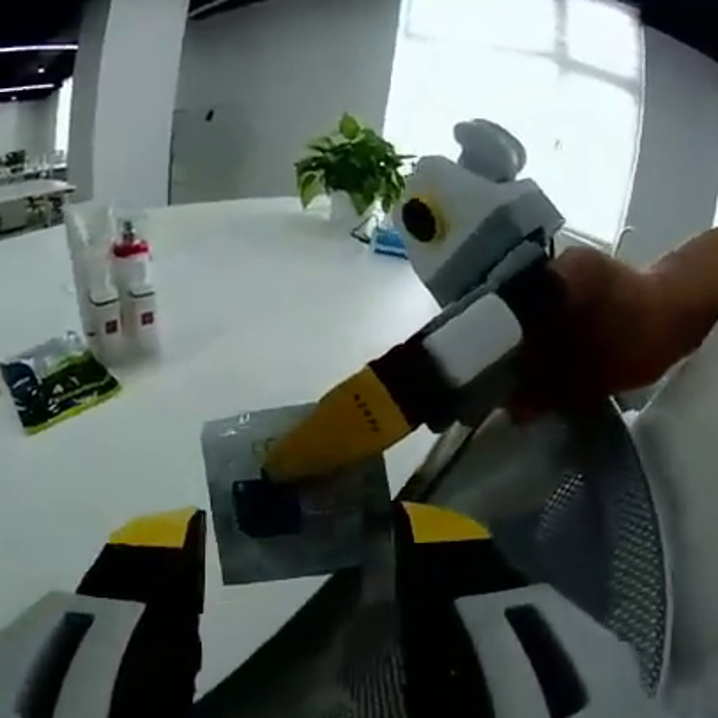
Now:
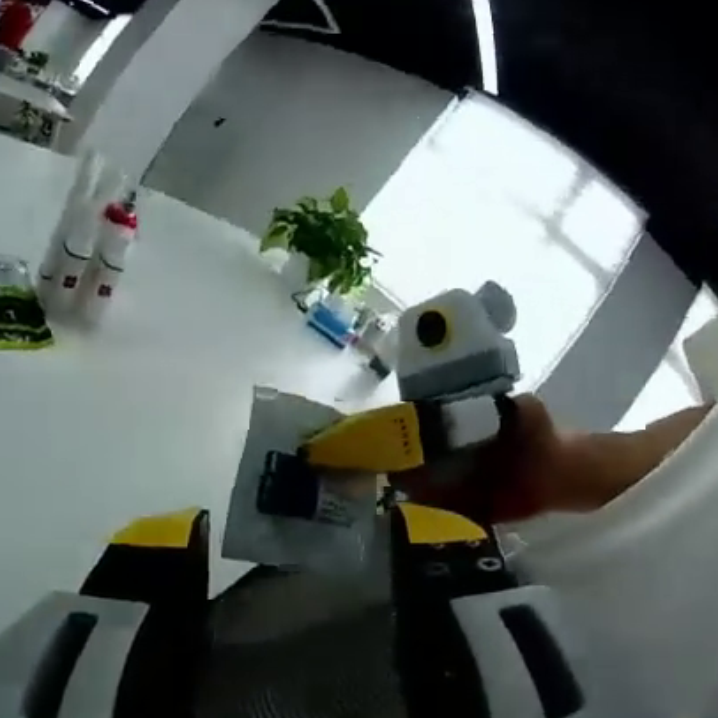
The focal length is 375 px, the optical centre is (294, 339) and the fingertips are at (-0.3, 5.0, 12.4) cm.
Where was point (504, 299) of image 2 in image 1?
[492, 141]
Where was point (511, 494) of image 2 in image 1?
[605, 367]
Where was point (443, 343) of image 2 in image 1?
[439, 232]
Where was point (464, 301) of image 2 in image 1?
[439, 169]
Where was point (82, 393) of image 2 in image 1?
[159, 418]
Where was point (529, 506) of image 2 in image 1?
[635, 370]
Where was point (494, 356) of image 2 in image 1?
[503, 220]
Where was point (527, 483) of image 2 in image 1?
[616, 349]
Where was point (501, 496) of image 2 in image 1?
[594, 374]
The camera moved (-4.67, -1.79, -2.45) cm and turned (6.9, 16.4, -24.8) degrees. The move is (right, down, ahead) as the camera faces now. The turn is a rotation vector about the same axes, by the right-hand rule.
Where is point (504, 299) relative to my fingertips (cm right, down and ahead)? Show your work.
Match in image 1: (492, 141)
Lens distortion: too large to triangulate
Depth by eye ≈ 21.8 cm
Right of the camera ≈ 13.9 cm
Down from the camera ≈ -2.6 cm
From the fingertips = (right, down, depth) - fingertips = (13.9, -2.6, 21.8) - (-0.3, 5.0, 12.4) = (14.2, -7.6, 9.4) cm
Between the fingers? no
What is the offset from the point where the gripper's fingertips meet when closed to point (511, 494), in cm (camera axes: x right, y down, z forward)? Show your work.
Match in image 1: (605, 367)
Lens distortion: too large to triangulate
Depth by eye ≈ 18.3 cm
Right of the camera ≈ 13.0 cm
Down from the camera ≈ 9.3 cm
From the fingertips = (right, down, depth) - fingertips = (13.0, 9.3, 18.3) - (-0.3, 5.0, 12.4) = (13.3, 4.3, 5.9) cm
Between the fingers? no
